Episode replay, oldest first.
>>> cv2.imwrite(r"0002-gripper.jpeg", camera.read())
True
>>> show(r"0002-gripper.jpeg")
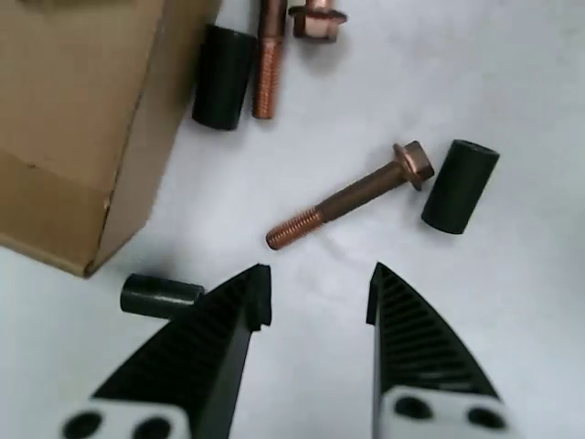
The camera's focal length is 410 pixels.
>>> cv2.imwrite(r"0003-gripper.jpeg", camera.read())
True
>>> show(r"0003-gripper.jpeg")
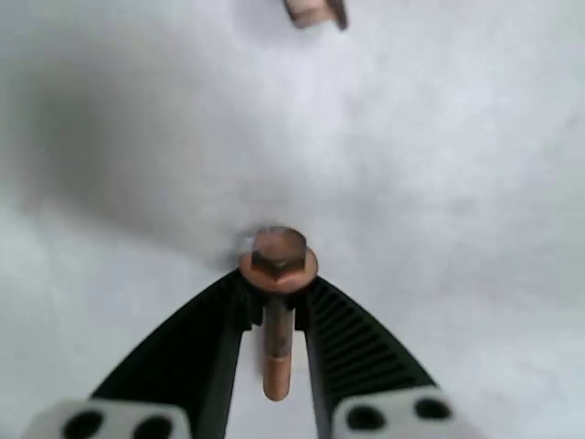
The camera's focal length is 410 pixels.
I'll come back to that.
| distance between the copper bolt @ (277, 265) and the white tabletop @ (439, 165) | 5.5 cm. |
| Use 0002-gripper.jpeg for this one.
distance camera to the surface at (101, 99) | 18.3 cm. |
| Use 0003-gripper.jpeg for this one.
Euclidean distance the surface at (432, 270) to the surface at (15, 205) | 14.0 cm. |
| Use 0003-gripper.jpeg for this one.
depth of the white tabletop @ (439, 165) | 11.9 cm. |
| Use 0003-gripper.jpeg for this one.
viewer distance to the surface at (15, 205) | 13.7 cm. |
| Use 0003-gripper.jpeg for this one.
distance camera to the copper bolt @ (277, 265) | 11.6 cm. |
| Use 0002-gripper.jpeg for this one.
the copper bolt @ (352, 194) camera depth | 17.7 cm. |
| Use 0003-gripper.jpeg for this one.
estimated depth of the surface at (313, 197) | 12.7 cm. |
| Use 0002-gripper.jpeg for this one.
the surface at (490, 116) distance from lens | 17.5 cm. |
